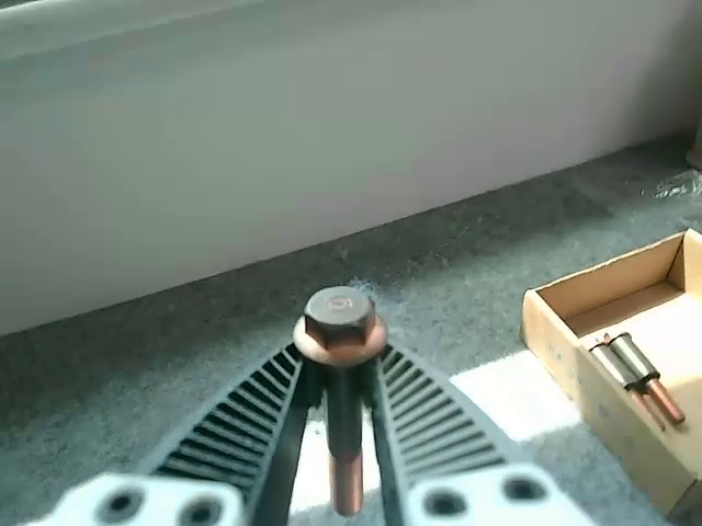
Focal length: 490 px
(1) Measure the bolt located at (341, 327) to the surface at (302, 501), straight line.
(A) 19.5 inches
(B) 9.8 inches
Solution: B
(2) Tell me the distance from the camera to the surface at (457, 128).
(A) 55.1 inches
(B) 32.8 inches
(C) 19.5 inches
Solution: C
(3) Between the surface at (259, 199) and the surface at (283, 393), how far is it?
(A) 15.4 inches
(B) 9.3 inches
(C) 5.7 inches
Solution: A
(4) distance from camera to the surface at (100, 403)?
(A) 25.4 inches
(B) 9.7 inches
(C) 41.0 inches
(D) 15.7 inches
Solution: D
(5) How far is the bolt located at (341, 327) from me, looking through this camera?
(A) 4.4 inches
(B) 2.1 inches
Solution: A
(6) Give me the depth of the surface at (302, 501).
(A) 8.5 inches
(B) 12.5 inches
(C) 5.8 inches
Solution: B
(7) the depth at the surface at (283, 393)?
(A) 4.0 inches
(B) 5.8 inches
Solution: A
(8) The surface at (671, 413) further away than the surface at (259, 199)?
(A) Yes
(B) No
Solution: B
